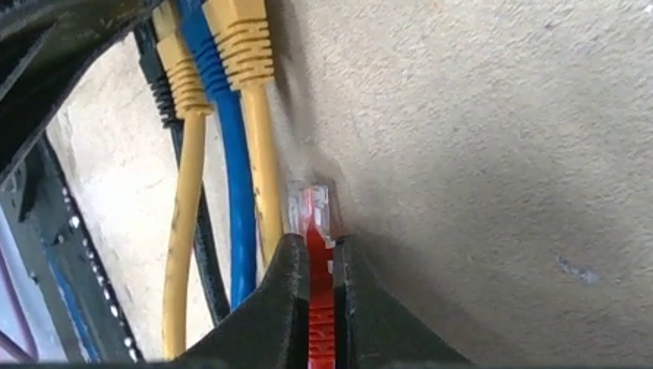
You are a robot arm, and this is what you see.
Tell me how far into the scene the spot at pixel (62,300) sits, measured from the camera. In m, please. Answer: roughly 0.375 meters
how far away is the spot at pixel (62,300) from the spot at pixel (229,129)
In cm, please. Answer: roughly 27.0 centimeters
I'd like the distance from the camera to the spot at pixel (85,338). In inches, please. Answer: roughly 14.1 inches
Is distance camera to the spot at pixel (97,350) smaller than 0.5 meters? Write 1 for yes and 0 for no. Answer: 1
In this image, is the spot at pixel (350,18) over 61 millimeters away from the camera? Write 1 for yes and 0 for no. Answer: 1
